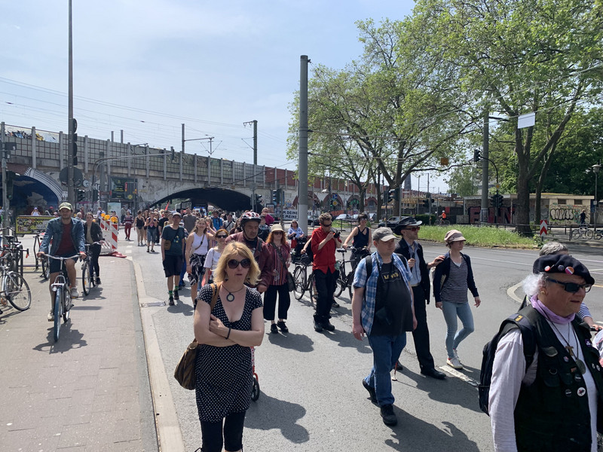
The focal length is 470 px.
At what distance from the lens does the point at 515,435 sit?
6.85 feet

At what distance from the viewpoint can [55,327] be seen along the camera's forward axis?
6098 millimetres

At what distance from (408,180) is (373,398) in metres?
63.4

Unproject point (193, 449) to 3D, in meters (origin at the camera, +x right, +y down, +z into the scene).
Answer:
(-0.82, 1.69, 3.59)

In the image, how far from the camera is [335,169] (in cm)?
4078

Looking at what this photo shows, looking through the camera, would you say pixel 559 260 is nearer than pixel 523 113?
Yes

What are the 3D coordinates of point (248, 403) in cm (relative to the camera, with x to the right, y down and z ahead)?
(-32, 107, 285)

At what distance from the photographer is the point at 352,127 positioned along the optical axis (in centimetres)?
3550

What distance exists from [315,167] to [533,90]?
21.8 m

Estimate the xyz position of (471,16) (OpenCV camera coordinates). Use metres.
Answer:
(8.73, -10.75, 24.36)

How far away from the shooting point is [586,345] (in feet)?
7.07

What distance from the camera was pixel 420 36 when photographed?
2744 centimetres

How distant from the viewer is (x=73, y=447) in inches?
136

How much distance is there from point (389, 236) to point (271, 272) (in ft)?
7.90

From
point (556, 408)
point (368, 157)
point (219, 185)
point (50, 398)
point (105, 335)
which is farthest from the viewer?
point (219, 185)

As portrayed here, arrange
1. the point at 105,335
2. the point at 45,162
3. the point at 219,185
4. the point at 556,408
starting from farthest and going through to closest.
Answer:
the point at 219,185 > the point at 45,162 > the point at 105,335 > the point at 556,408

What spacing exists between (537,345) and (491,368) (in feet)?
0.80

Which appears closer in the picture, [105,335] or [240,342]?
[240,342]

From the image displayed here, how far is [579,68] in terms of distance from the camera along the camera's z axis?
1994 cm

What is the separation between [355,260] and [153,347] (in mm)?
4270

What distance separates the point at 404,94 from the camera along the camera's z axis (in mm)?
31844

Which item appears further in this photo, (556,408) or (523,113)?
(523,113)

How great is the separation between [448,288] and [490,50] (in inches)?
830
